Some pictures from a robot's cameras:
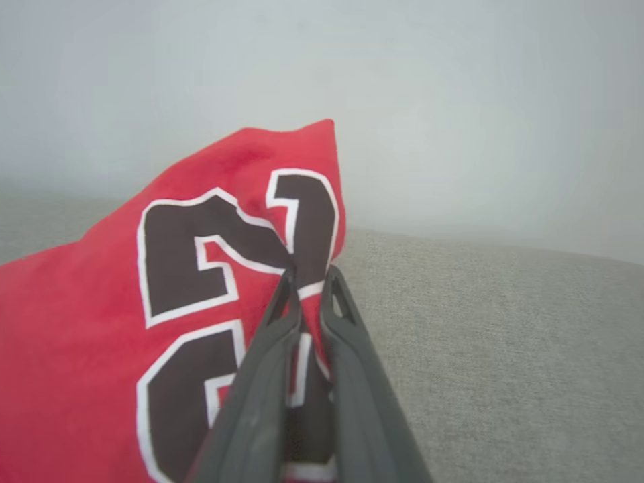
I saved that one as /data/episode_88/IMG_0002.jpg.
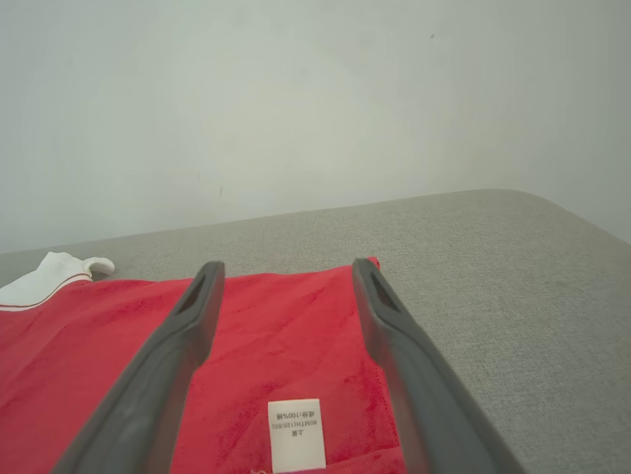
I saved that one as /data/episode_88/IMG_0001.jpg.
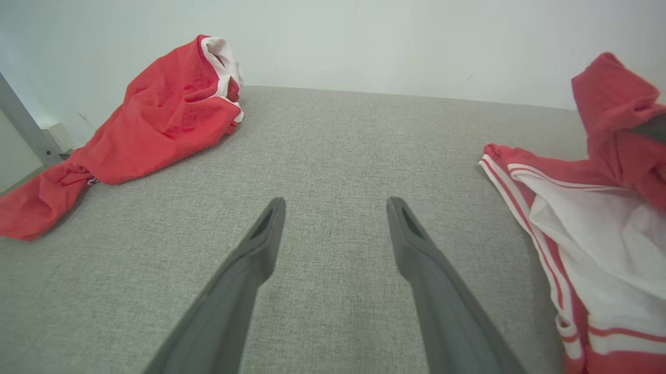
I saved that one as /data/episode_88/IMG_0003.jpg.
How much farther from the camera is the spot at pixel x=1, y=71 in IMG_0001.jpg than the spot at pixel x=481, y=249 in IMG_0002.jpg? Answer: 0.226 m
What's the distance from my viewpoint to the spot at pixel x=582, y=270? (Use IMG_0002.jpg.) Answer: 0.264 m
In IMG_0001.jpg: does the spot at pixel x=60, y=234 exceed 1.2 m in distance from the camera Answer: no
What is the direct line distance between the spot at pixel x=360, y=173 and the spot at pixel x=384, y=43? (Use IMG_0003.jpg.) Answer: 0.445 m
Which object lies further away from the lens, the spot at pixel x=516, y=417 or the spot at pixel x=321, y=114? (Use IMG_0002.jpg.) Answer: the spot at pixel x=321, y=114
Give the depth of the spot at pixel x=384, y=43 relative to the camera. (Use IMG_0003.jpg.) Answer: 0.541 m
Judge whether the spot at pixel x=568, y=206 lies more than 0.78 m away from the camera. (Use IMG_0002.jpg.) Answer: no
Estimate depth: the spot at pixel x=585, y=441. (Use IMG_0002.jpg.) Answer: 0.146 m
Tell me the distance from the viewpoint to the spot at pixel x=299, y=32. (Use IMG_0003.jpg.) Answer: 0.543 m
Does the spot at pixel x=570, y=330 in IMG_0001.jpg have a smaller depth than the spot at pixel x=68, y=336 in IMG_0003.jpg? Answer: no
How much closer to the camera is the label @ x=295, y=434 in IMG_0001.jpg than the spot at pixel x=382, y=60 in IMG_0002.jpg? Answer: 0.193 m
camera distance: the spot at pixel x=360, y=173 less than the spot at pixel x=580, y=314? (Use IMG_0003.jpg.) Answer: no
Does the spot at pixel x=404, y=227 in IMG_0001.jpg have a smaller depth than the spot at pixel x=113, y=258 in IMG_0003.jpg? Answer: no
